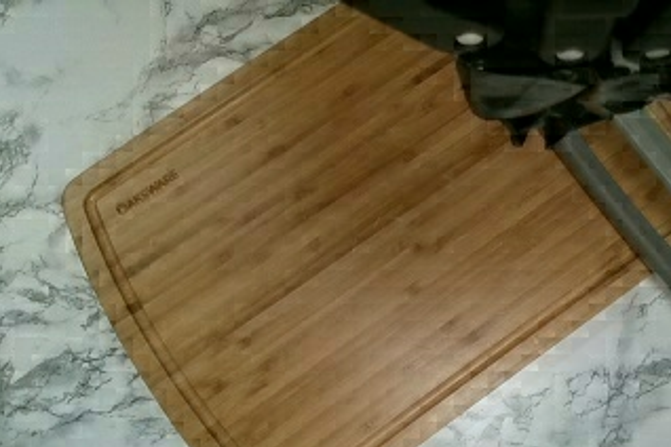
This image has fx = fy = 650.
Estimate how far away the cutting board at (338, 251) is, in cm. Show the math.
Physical size ≈ 29.6 cm
Endpoints: (215, 85), (458, 412)
Apparent size = √((458 - 215)² + (412 - 85)²) = 407 px
Distance from the camera = focal length × physical size / apparent size = 650 × 29.6 / 407 = 47.3 cm
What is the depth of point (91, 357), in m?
0.45
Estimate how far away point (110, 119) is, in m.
0.48
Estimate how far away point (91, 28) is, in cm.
49.9
